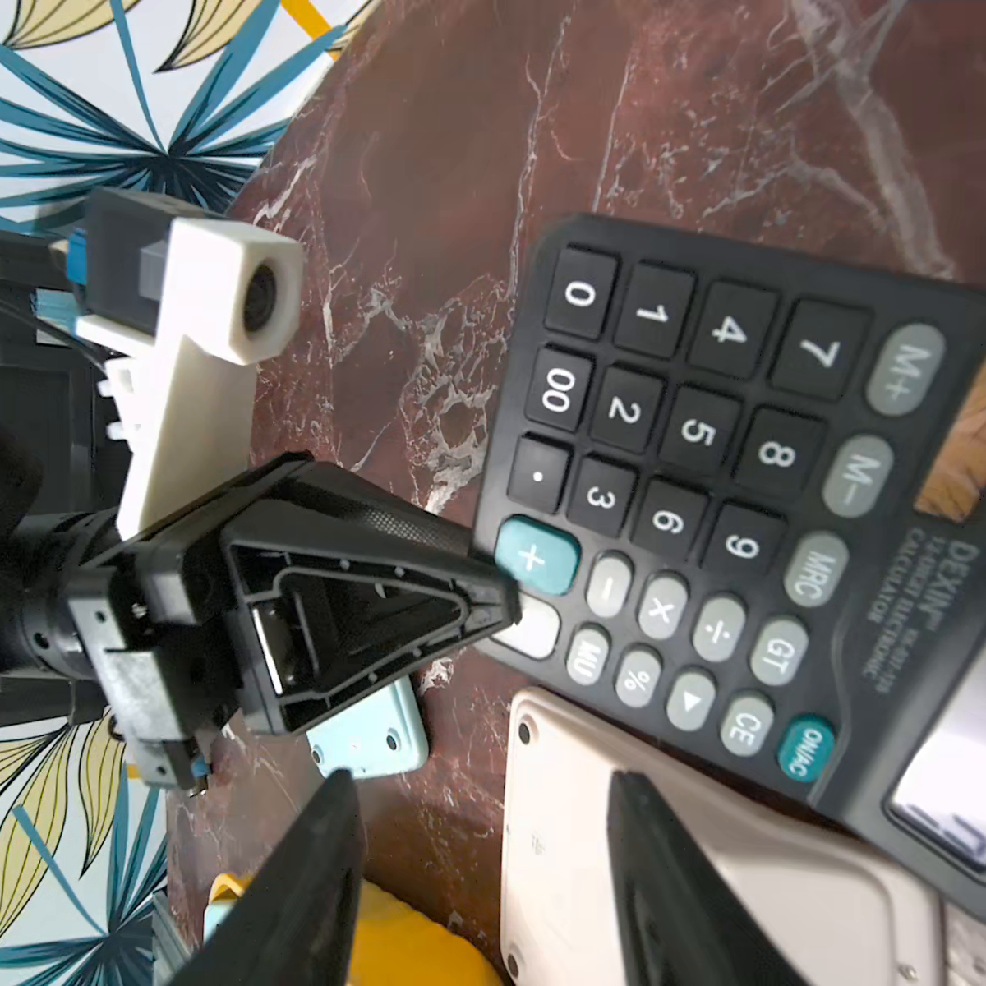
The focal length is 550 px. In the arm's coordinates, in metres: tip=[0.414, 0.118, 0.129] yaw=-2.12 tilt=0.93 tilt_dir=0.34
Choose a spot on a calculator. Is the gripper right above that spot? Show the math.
Calculator: pixel (878, 522)
Going straight down, the gripper lands at: (682, 707)
Offset right in the picture ≈ 0.044 m
Offset up in the picture ≈ 0.045 m
Picture right, in the arm's axes = (cos(yaw), sin(yaw)) = (cos(-2.12), sin(-2.12)) = (-0.522, -0.853)
Picture up, in the arm's axes = (-sin(yaw), cos(yaw)) = (0.853, -0.522)
Move = offset right · picture right + offset up · picture up = 0.044 · (-0.522, -0.853) + 0.045 · (0.853, -0.522) = (0.015, -0.061) m
Goal = tip + move = (0.414, 0.118) + (0.015, -0.061) = (0.429, 0.057) m
Distance to move = √(0.015² + (-0.061)²) = 0.063 m
Lined up (within 0.02 m)? 0.063 ≥ 0.02, so no
